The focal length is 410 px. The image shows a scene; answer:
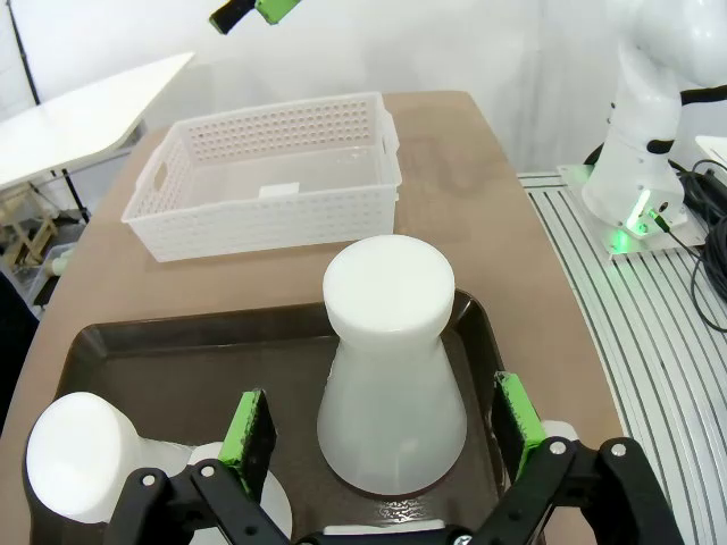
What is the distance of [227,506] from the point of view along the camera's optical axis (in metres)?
0.080

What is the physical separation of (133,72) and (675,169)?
150.1 cm

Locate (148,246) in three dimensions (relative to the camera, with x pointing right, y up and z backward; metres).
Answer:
(-0.233, 0.033, -0.404)

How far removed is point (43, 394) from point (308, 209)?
0.341 meters

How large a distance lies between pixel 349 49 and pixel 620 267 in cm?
106.2

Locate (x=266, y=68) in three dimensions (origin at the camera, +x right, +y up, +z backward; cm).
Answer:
(-32.0, 69.2, -121.5)

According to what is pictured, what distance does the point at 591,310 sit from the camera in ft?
1.771

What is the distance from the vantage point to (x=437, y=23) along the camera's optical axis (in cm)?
114.8

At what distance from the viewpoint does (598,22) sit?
1107 millimetres

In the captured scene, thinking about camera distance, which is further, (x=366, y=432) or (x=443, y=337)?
(x=443, y=337)

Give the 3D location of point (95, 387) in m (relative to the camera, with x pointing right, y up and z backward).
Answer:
(-0.254, -0.105, -0.324)

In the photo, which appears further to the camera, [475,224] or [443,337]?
[475,224]

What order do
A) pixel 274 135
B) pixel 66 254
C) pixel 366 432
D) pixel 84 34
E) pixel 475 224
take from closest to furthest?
1. pixel 366 432
2. pixel 475 224
3. pixel 274 135
4. pixel 84 34
5. pixel 66 254

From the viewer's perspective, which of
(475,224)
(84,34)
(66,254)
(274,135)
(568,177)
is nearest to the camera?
(475,224)

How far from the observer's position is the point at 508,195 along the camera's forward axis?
0.465m

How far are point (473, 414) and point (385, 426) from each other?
0.431 ft

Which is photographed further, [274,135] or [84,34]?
[84,34]

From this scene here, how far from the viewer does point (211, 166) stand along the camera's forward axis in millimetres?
547

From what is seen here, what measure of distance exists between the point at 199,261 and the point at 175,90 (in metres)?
1.116

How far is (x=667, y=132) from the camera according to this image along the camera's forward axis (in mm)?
494

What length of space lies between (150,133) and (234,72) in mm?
687

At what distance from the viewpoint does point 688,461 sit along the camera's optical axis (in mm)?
362

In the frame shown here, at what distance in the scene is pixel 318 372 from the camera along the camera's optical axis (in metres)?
0.327
